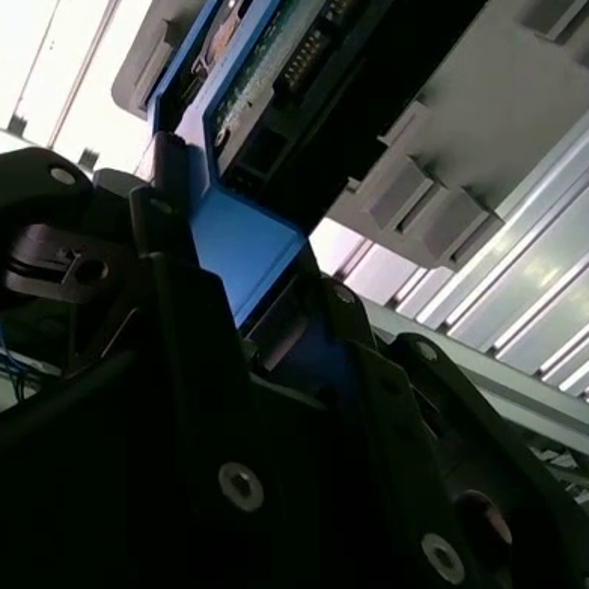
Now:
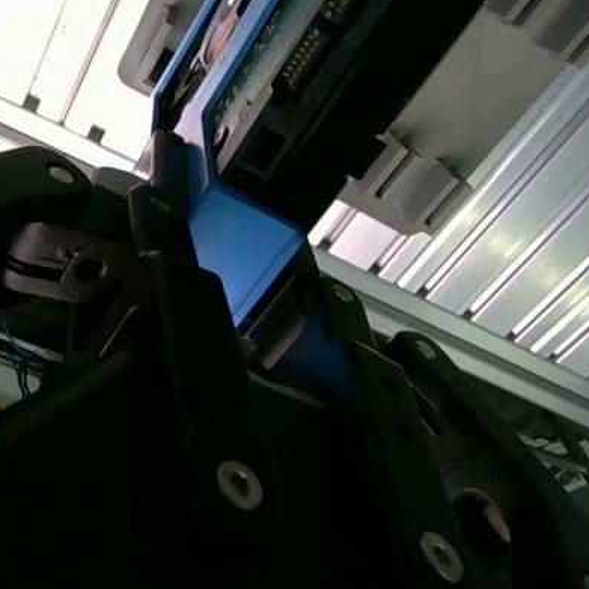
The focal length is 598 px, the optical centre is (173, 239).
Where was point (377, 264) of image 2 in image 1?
[394, 298]
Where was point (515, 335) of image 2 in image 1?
[543, 372]
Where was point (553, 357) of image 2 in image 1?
[583, 396]
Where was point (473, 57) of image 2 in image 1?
[506, 77]
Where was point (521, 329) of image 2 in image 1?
[550, 366]
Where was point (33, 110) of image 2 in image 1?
[19, 134]
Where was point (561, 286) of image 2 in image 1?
out of view
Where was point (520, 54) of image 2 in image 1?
[558, 74]
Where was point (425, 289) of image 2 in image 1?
[446, 325]
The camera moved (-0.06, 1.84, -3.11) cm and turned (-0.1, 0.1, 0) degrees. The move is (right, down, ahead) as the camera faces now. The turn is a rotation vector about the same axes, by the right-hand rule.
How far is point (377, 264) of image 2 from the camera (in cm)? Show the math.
Match in image 1: (394, 298)
Lens distortion: small
With the camera's turn undone = (394, 298) rotated by (0.1, -0.1, 0) degrees = (393, 297)
Shift in y = 297 - 264 = 33 px
Pixels from centre = 297 - 239 = 58 px
Depth = (focal length * move down - pixels from centre * move ahead) / shift = (598 * 1.84 - 58 * (-3.11)) / 33 = (1100.32 - (-180.38)) / 33 = 1280.7 / 33 = 38.8 cm
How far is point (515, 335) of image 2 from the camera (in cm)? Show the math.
Match in image 1: (543, 372)
Lens distortion: small
With the camera's turn undone = (543, 372) rotated by (0.1, -0.1, 0) degrees = (541, 371)
Shift in y = 371 - 335 = 36 px
Pixels from centre = 371 - 239 = 132 px
Depth = (focal length * move down - pixels from centre * move ahead) / shift = (598 * 1.84 - 132 * (-3.11)) / 36 = (1100.32 - (-410.52)) / 36 = 1510.84 / 36 = 42.0 cm
